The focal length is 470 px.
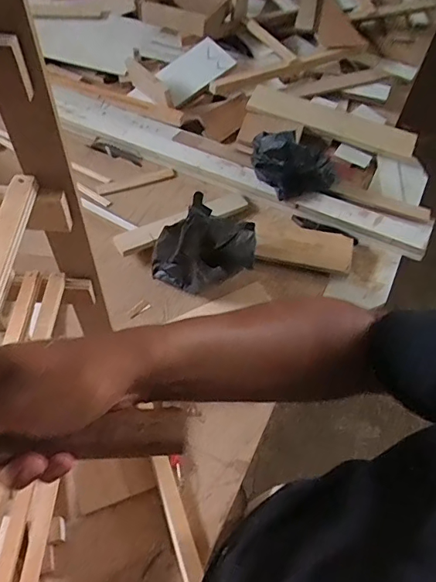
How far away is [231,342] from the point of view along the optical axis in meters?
0.34

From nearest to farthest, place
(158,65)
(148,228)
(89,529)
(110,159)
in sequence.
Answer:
(89,529) < (148,228) < (110,159) < (158,65)

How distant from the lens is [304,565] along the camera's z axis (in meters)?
0.38

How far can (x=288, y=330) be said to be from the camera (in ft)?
1.22

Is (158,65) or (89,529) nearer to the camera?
(89,529)

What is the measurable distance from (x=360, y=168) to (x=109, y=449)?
1.03 metres

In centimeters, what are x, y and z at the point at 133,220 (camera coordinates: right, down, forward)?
(-18.9, -15.8, 104.3)

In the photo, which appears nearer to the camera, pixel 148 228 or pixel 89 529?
pixel 89 529

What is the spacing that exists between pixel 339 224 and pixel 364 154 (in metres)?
0.28

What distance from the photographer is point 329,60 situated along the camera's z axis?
140.4 centimetres

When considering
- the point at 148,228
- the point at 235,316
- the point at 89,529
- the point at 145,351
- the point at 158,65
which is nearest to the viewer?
the point at 145,351

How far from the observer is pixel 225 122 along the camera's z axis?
44.89 inches

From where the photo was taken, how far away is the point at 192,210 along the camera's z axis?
73.0 cm

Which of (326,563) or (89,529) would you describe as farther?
(89,529)

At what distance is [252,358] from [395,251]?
746 millimetres

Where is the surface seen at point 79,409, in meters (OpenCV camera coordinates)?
(-0.081, 0.069, 0.271)

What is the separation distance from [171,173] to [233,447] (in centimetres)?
64.9

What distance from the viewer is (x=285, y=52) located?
4.141 ft

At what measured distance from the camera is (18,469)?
0.914 feet

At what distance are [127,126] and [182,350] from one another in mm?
955

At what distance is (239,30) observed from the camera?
4.546 ft

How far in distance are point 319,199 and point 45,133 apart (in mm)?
707

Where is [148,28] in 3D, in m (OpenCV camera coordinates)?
(-0.199, -0.748, 1.329)
